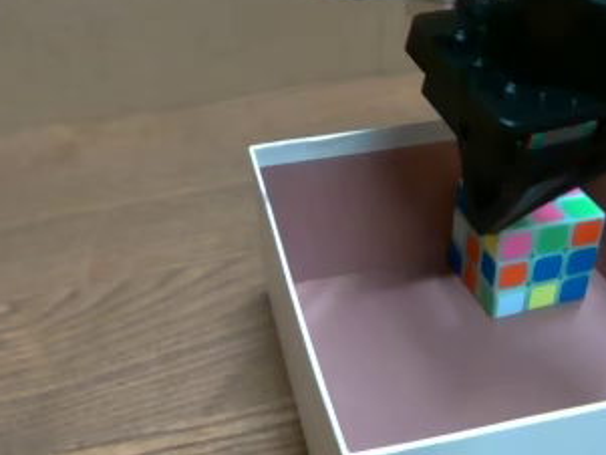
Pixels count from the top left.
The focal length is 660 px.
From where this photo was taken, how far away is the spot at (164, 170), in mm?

498 mm

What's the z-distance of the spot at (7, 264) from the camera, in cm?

41.0 cm

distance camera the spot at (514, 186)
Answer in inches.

9.6 in

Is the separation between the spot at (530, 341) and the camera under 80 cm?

yes

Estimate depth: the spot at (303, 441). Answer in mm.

285 mm

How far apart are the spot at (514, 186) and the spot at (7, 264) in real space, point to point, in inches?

12.4 in

